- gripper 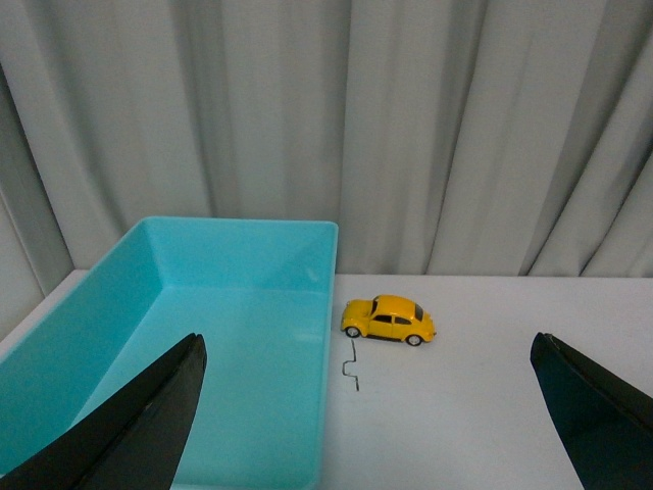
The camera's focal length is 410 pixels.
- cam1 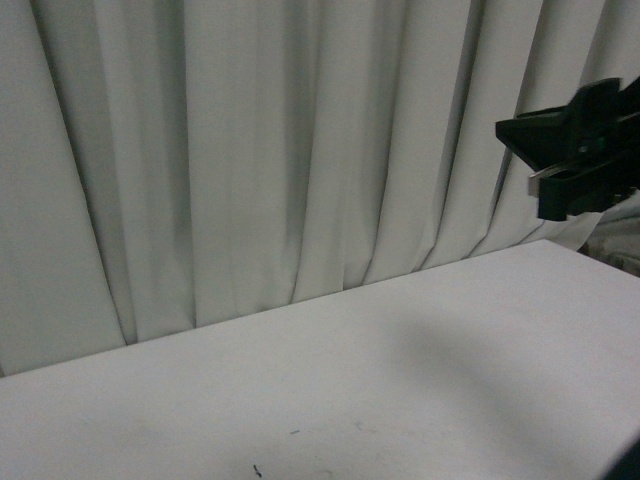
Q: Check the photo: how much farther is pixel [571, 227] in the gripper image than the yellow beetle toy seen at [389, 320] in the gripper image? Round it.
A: About 7 cm.
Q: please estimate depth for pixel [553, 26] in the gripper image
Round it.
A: The camera is 39 cm from pixel [553, 26] in the gripper image.
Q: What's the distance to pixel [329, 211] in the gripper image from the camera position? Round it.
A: 53 cm or so.
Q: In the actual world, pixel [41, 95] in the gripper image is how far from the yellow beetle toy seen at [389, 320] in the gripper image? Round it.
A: They're about 45 cm apart.
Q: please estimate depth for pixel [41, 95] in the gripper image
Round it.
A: I'd estimate 44 cm.
